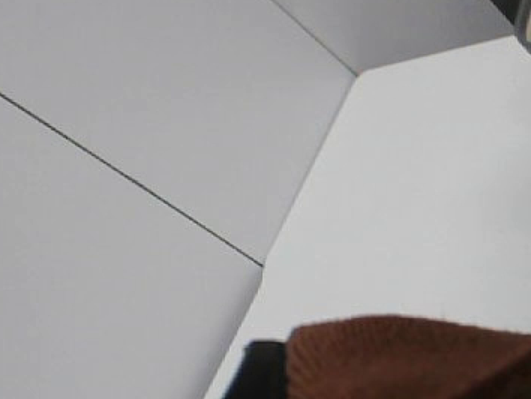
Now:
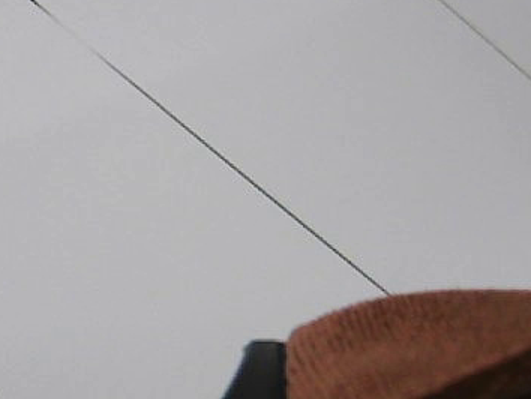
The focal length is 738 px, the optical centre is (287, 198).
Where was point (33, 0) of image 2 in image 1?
out of view
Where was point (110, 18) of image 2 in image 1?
out of view
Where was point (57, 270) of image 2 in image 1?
out of view
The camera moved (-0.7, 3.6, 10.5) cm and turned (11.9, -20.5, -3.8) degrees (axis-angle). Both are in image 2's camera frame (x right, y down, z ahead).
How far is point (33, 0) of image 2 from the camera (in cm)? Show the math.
Same point in image 1: out of view, so can't triangulate
Estimated depth ~ 87.8 cm
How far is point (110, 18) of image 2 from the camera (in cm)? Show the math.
Same point in image 1: out of view, so can't triangulate
Estimated depth ~ 89.4 cm
